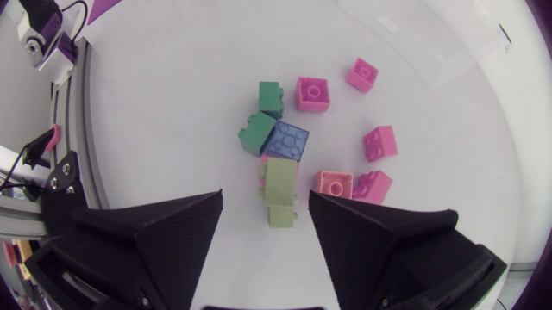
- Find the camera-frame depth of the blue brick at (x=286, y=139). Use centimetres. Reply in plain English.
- Judging by eye, the blue brick at (x=286, y=139) is 18.1 centimeters from the camera.
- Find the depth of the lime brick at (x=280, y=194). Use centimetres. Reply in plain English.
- Judging by eye, the lime brick at (x=280, y=194) is 13.6 centimeters from the camera.
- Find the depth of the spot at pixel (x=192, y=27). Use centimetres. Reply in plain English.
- Judging by eye, the spot at pixel (x=192, y=27) is 24.7 centimeters from the camera.
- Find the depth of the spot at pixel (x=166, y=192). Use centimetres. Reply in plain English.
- Judging by eye, the spot at pixel (x=166, y=192) is 18.0 centimeters from the camera.
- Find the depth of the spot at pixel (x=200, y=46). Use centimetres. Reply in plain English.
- Judging by eye, the spot at pixel (x=200, y=46) is 23.4 centimeters from the camera.
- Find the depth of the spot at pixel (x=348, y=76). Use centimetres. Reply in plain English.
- Judging by eye, the spot at pixel (x=348, y=76) is 21.2 centimeters from the camera.
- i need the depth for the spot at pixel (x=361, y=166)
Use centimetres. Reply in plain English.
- The scene depth at the spot at pixel (x=361, y=166) is 19.4 centimeters.
